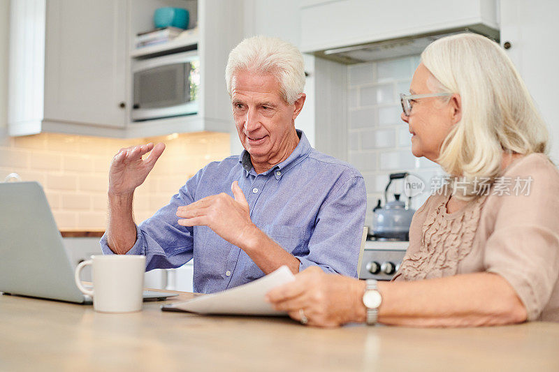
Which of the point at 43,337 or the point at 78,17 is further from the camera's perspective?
the point at 78,17

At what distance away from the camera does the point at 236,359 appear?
31.0 inches

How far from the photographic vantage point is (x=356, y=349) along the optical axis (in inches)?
33.0

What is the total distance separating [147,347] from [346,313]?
12.5 inches

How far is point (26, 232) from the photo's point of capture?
4.51 ft

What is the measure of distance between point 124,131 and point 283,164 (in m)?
2.41

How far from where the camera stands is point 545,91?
2.67 m

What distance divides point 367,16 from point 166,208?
5.13ft

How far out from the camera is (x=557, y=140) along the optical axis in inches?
105

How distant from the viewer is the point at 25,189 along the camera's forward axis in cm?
132

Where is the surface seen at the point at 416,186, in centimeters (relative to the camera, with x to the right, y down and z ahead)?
(68, 0, 327)

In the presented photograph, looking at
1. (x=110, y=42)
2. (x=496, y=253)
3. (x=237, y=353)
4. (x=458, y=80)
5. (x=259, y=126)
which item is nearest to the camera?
(x=237, y=353)

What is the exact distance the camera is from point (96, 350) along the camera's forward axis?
856mm

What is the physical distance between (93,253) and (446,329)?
292cm

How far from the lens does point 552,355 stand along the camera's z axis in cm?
82

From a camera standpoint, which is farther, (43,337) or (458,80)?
(458,80)

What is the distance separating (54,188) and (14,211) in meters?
2.80

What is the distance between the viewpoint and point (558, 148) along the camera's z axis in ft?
8.66

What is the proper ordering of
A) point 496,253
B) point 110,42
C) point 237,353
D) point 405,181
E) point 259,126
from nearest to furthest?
point 237,353 < point 496,253 < point 259,126 < point 405,181 < point 110,42

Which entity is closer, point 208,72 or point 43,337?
point 43,337

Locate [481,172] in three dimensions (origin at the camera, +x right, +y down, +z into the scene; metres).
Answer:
(0.38, -0.03, 1.25)

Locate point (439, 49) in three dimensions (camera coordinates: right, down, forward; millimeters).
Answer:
(323, -275, 1324)

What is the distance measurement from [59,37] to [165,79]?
2.13 feet
